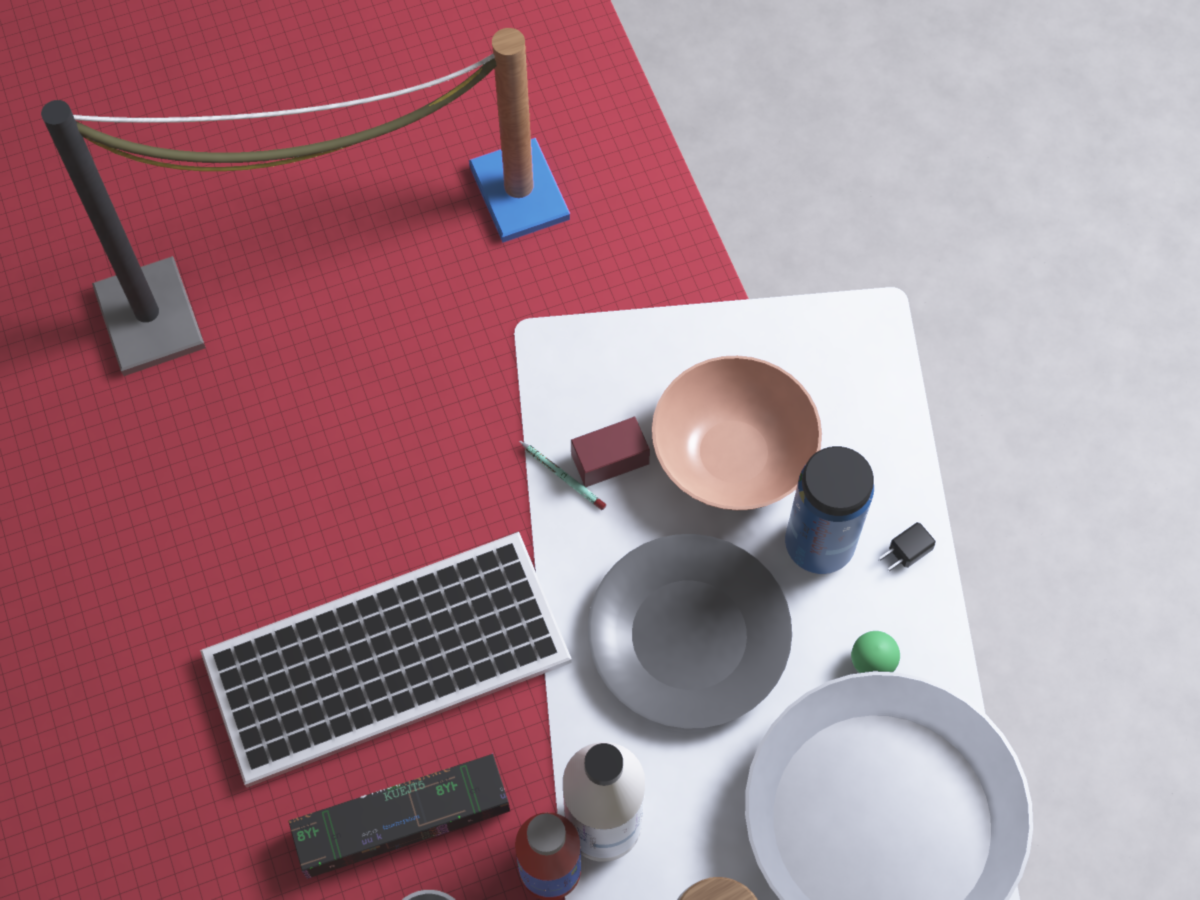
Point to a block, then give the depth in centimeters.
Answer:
[610, 451], 173.3 centimeters

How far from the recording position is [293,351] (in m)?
1.817

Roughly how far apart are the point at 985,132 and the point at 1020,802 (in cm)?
154.9

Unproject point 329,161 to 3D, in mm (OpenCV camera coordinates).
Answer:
(-271, -289, 1904)

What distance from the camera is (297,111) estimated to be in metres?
1.631

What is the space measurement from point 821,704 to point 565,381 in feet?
1.298

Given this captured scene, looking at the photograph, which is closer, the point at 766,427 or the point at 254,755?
the point at 254,755

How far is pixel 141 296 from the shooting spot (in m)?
1.770

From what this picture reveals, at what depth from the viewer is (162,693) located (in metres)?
1.678

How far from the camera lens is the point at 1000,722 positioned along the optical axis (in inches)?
99.69

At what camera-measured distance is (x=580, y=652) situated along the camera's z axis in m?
1.691

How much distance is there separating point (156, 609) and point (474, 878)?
379 mm

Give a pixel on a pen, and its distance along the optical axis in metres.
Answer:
(564, 476), 1.753 metres

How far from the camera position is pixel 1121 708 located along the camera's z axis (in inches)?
100.00

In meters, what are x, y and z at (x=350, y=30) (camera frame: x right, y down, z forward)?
(-0.258, -0.434, 1.970)

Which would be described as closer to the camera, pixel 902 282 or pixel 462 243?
pixel 462 243

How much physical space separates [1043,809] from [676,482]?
1030 millimetres

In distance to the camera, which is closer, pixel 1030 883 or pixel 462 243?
pixel 462 243

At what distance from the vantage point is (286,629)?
168.2 centimetres
